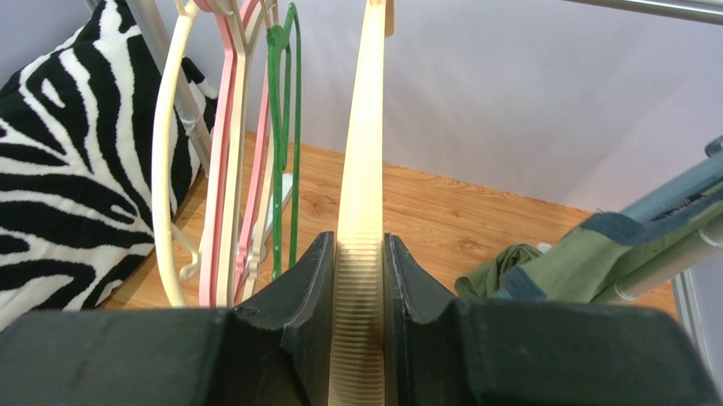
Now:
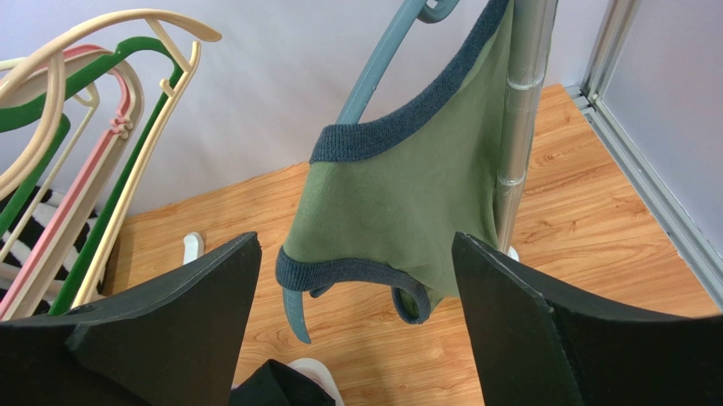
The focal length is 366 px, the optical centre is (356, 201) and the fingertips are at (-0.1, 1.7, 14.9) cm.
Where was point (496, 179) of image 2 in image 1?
[613, 285]
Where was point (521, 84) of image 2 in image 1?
[716, 242]
